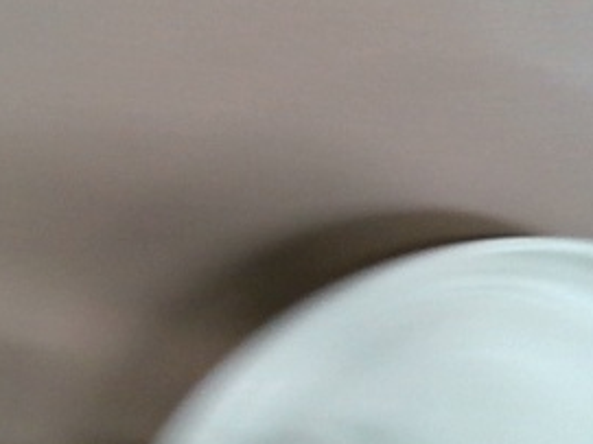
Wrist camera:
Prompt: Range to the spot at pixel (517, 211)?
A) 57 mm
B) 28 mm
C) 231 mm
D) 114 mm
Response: C

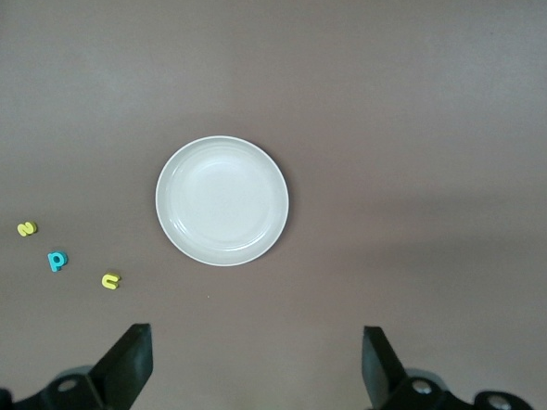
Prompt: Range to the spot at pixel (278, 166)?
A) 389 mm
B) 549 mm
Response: B

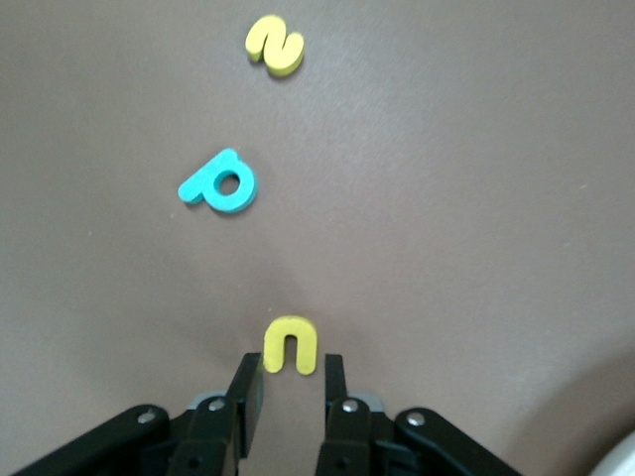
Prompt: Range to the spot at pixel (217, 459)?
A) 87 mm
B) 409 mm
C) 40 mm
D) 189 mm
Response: A

